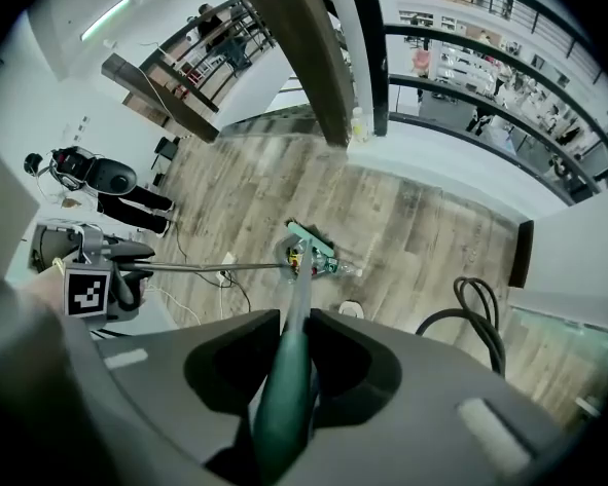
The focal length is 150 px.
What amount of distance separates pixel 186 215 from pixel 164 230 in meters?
0.496

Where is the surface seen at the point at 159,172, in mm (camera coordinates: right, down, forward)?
(-2281, -1111, 1772)

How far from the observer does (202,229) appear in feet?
3.914

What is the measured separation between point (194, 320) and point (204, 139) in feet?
6.017

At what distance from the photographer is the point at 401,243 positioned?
0.658 m

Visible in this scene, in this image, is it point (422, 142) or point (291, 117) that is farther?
point (291, 117)

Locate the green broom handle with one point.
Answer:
[284, 384]

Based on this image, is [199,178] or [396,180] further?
[199,178]

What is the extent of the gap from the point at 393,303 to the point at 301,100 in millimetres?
3304

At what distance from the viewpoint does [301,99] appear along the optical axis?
2203 millimetres

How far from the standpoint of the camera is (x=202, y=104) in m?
1.889

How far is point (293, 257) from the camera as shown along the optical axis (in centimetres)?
82.9

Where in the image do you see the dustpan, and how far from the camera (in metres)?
(291, 257), 0.833 metres

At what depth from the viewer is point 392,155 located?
62.0 centimetres

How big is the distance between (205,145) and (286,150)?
4.108 ft

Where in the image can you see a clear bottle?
(340,270)

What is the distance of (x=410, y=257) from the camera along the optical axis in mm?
636

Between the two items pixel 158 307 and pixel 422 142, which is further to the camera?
pixel 158 307

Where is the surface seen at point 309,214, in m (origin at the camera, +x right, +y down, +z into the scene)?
(0.029, -0.158, 0.845)

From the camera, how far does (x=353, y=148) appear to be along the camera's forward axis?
2.285ft
